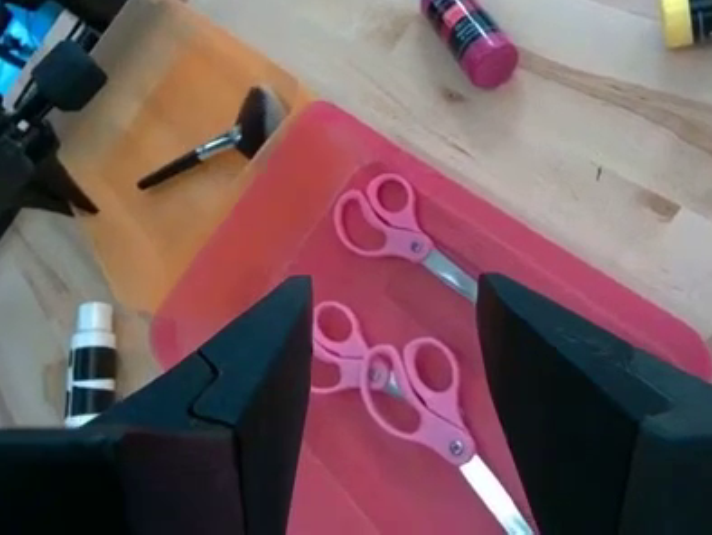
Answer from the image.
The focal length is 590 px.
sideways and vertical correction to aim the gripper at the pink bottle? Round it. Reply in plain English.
Slide 7 centimetres to the right and 2 centimetres up.
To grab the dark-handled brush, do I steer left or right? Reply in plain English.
Should be left.
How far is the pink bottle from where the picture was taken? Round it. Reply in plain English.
It's 35 centimetres away.
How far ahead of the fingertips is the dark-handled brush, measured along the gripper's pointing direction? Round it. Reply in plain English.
Still 36 centimetres.
